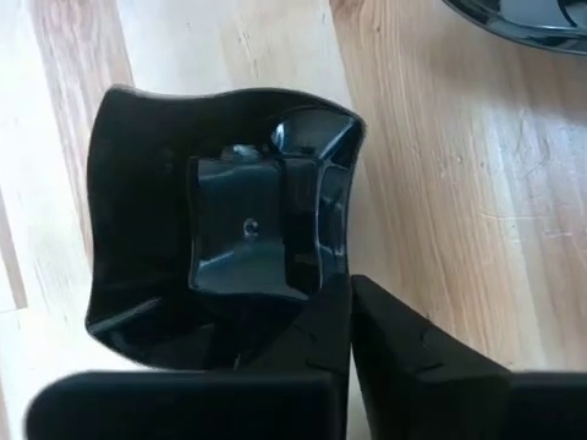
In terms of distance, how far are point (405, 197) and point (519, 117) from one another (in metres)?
0.04

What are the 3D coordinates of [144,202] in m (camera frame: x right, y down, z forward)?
(-0.052, -0.006, 0.141)

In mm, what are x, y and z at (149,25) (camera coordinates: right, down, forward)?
(-58, -79, 160)

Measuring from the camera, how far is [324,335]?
0.07 meters

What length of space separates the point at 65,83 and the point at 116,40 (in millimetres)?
33

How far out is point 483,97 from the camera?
12.2 cm

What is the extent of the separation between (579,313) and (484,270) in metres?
0.03

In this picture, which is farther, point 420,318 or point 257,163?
point 257,163

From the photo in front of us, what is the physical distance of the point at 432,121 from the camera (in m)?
0.13

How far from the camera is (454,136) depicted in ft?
0.41

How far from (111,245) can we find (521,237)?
141mm

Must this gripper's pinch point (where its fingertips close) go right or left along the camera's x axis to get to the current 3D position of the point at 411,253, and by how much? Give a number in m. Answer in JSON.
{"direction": "right", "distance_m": 0.026}

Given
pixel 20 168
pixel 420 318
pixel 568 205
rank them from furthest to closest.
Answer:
pixel 20 168 > pixel 568 205 > pixel 420 318

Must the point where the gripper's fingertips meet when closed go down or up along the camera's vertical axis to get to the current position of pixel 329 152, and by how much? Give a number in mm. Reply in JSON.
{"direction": "up", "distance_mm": 41}

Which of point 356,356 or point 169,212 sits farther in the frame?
point 169,212

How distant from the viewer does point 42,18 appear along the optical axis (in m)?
0.18

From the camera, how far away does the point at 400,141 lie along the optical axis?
0.13m

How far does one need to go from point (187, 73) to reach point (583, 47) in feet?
0.43

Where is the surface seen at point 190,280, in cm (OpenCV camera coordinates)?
(-3.6, 2.1, 13.8)

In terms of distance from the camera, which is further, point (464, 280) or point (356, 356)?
point (464, 280)

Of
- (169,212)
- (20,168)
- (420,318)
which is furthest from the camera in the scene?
(20,168)

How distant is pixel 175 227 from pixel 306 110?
60 millimetres

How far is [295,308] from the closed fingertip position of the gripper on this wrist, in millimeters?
26

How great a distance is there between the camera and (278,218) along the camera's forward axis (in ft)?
0.42

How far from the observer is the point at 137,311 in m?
0.14

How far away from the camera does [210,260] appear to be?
5.31 inches

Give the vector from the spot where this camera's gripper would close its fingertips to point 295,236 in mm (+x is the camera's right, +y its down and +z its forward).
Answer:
(-14, -14, 19)
